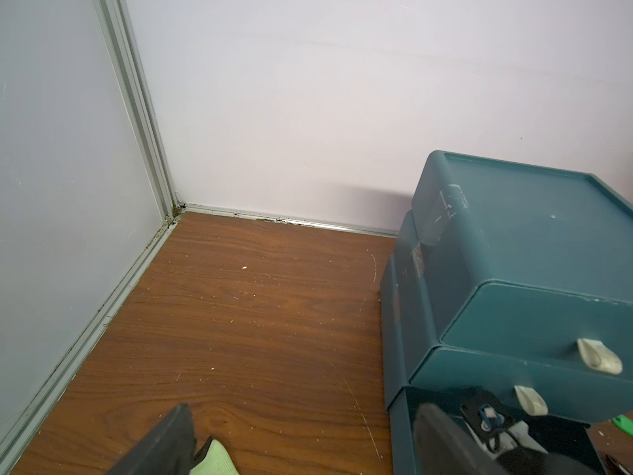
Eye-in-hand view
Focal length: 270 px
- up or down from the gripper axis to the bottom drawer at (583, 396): Down
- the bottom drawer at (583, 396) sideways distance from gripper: Right: 0.25 m
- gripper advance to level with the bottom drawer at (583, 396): 0.09 m
